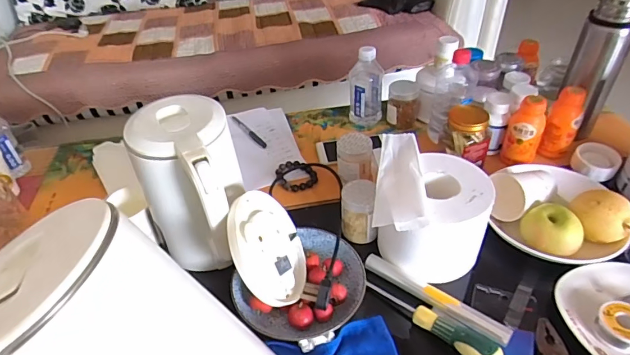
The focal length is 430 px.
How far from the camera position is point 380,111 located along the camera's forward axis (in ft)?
2.836

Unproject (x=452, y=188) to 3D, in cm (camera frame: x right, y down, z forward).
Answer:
(17.7, 1.4, 56.0)

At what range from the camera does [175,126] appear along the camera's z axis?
52.2cm

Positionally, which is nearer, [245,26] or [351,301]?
[351,301]

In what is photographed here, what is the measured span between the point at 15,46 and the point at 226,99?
0.711 m

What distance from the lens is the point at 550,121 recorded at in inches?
28.36

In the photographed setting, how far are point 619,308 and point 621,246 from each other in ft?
0.348

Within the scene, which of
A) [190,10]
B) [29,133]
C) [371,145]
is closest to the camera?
[371,145]

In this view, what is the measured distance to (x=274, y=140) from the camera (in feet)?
2.734

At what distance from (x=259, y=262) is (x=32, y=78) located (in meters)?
1.164

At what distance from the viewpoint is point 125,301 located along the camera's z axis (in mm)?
244

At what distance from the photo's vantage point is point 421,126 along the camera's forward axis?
841 millimetres

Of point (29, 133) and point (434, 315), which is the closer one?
point (434, 315)

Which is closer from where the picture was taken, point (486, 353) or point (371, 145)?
point (486, 353)

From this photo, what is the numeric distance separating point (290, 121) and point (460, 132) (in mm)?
344

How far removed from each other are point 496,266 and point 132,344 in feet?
1.667

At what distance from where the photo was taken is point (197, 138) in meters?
0.506

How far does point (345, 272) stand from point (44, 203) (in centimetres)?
54.4

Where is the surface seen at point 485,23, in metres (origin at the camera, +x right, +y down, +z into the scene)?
(0.524, -0.473, 1.348)

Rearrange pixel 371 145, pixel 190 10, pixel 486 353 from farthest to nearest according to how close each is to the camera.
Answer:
1. pixel 190 10
2. pixel 371 145
3. pixel 486 353

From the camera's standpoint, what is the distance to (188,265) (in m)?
0.615

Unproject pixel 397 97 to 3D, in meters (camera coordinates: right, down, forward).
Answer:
(0.157, -0.152, 0.827)

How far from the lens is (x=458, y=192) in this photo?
1.818 ft
